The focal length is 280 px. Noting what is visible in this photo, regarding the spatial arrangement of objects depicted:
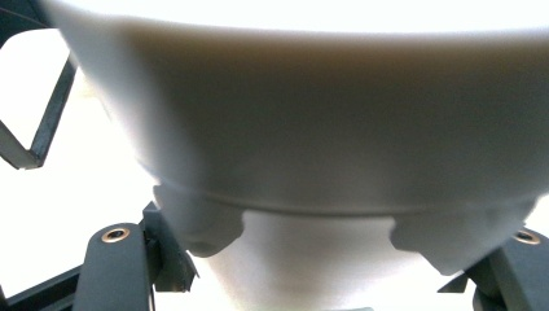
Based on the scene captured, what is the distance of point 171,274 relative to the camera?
8.0cm

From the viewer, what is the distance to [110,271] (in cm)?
5.8

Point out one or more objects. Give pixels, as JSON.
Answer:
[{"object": "vessel", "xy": [311, 122]}, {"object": "black bench leg", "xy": [42, 122]}]
